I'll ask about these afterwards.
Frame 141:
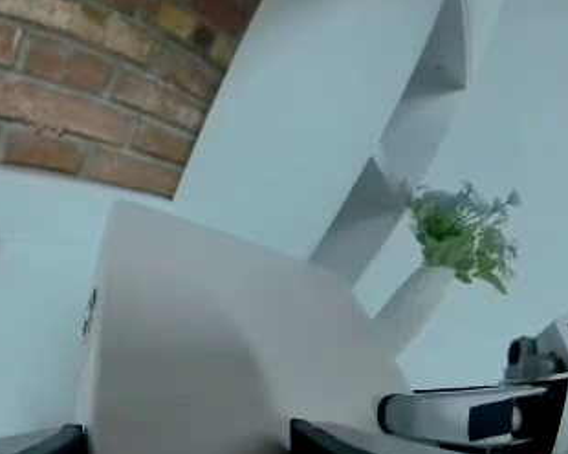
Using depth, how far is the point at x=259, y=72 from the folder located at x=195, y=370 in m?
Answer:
0.352
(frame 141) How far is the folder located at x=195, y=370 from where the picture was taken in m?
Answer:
0.097
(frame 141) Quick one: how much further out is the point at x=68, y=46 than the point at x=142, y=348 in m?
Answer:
0.161
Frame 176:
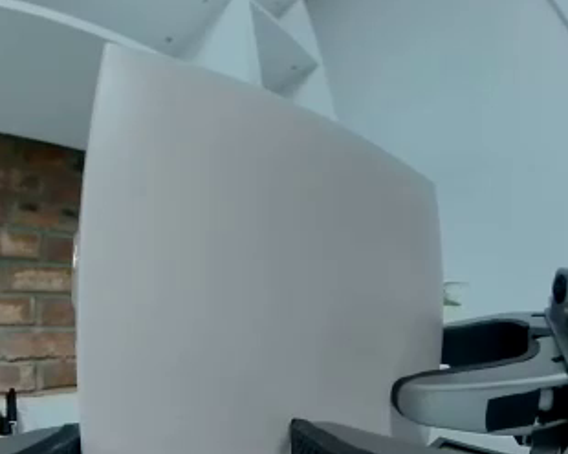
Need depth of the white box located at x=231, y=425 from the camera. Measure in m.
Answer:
0.072
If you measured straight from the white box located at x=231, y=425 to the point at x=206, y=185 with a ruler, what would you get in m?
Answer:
0.085
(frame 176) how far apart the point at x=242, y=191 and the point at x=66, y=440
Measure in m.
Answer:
0.108
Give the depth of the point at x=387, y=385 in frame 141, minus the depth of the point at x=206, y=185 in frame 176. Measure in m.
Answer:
0.074
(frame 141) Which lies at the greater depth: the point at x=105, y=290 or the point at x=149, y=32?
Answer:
point at x=149, y=32
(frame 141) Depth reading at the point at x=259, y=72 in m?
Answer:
0.343
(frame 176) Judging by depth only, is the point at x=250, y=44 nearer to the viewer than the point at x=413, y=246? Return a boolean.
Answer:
False
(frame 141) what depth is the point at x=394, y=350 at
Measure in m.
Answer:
0.416
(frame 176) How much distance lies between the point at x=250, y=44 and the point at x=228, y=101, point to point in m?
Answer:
0.439
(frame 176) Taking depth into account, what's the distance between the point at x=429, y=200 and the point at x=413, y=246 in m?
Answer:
0.058
